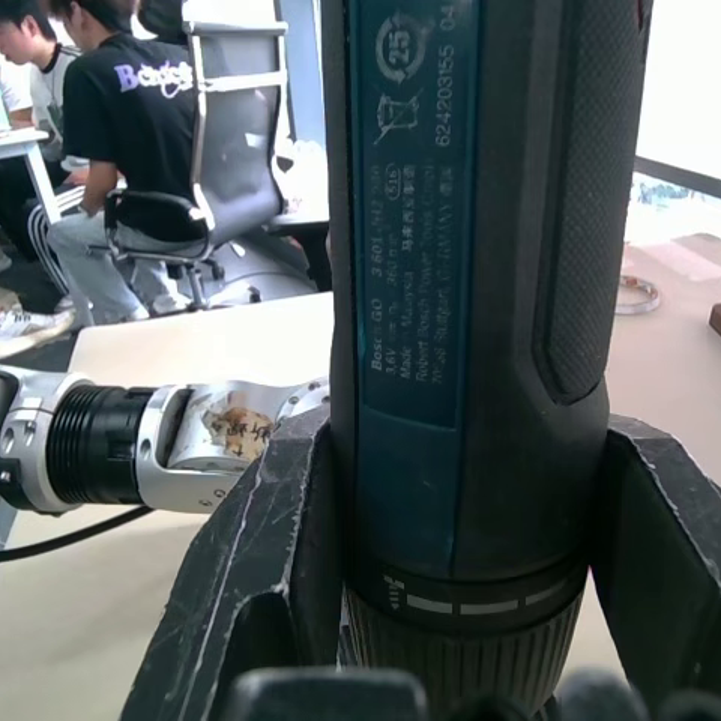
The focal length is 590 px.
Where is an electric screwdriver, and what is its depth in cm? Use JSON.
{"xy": [482, 119], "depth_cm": 5.8}
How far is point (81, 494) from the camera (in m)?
0.277
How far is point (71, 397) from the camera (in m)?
0.285
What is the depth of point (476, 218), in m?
0.060
